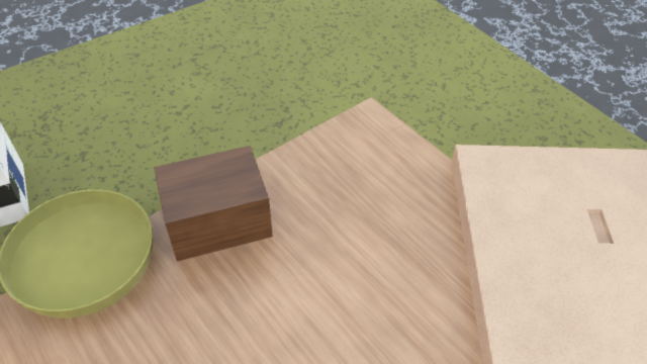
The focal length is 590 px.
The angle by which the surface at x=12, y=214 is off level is 90 degrees.
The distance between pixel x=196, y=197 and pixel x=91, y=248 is 0.08 m.
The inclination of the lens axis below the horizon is 48 degrees.
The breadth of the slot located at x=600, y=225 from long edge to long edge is 0.01 m.
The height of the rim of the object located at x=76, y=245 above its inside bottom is 0.01 m.
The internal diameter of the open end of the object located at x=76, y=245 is 0.08 m.
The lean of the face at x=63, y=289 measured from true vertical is 90 degrees.
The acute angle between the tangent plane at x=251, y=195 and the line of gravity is 89 degrees.
